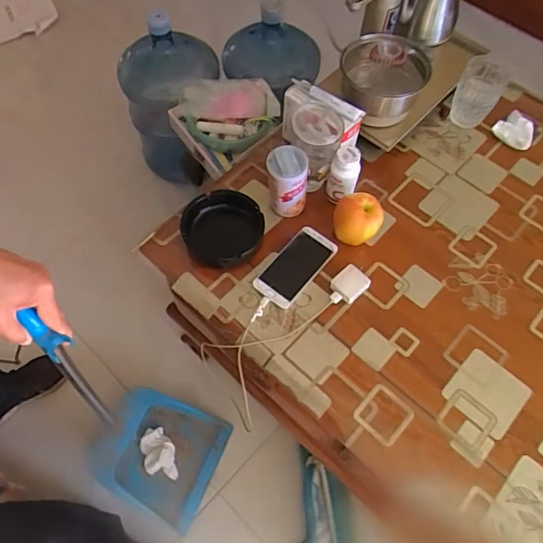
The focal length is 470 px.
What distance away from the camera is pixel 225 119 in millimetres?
1057

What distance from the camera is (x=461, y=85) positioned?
862 millimetres

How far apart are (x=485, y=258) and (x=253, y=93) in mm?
618

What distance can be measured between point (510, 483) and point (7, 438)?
41.37 inches

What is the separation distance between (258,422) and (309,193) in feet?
1.857

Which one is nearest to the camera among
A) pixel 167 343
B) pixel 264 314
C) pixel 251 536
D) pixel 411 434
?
pixel 411 434

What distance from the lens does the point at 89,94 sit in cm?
173.4

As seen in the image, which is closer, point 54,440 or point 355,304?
point 355,304

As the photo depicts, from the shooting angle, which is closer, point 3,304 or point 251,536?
point 3,304

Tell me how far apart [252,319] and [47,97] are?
1.500 meters

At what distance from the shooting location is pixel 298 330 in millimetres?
739

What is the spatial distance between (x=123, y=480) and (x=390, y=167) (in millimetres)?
865

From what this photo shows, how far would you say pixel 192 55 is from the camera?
1179mm

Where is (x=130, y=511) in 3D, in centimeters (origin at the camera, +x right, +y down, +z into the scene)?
(-30.3, 51.8, 103.1)

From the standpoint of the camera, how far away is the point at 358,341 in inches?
28.77

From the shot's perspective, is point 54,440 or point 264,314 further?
point 54,440

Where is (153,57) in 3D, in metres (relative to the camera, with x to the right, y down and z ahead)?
(-0.300, -0.545, 1.204)

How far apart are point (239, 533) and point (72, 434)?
1.489ft

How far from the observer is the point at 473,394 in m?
0.698

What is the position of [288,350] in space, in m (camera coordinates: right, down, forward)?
(0.026, 0.119, 0.723)

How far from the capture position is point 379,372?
712 mm

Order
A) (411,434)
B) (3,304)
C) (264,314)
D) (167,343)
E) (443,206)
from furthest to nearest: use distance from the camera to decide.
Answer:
1. (167,343)
2. (443,206)
3. (264,314)
4. (411,434)
5. (3,304)

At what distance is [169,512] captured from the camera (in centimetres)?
104.3
